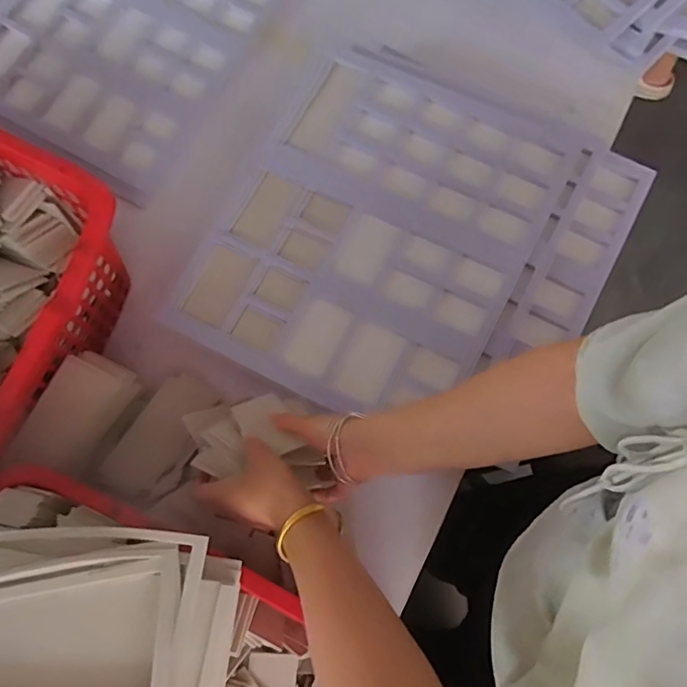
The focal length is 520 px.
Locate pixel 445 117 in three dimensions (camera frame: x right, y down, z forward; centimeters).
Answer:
(12.6, -26.6, 69.4)

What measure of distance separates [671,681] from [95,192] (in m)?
0.605

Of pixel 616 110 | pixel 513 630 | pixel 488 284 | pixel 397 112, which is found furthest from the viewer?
pixel 616 110

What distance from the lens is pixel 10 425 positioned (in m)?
0.503

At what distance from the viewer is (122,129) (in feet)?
2.529

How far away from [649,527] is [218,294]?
0.499 m

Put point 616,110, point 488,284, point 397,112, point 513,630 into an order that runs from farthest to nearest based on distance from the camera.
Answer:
point 616,110, point 397,112, point 488,284, point 513,630

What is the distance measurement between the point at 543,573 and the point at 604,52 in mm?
693

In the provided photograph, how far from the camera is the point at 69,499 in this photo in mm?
454

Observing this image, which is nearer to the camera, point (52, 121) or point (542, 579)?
point (542, 579)

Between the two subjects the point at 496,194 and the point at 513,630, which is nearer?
the point at 513,630

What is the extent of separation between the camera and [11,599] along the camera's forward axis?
351mm

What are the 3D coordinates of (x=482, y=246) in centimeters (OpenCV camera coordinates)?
(16.2, -10.5, 63.5)

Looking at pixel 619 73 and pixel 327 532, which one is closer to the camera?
pixel 327 532

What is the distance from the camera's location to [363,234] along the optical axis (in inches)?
25.45

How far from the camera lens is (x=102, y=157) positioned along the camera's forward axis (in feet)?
2.451

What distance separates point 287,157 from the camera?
0.678 meters

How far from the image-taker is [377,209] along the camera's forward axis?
0.659 m

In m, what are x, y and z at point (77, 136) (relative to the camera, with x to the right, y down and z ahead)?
(-0.352, -0.262, 0.748)

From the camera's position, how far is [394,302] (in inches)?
24.19

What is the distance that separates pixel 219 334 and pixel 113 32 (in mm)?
514

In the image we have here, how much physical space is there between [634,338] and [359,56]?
556 millimetres

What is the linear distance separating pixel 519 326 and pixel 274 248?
302mm
